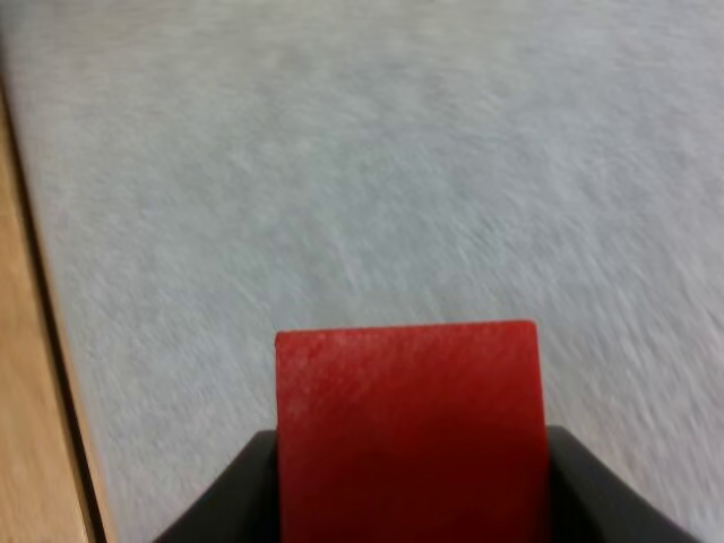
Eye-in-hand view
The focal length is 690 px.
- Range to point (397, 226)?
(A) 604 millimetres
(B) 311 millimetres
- (B)
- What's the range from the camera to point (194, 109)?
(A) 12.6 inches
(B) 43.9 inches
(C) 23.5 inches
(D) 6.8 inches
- (A)
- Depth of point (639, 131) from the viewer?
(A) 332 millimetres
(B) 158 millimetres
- (A)
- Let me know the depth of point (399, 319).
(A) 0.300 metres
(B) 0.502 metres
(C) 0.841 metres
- (A)
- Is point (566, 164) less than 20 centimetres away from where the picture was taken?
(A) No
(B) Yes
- (A)
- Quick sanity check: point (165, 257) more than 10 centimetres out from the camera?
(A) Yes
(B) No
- (A)
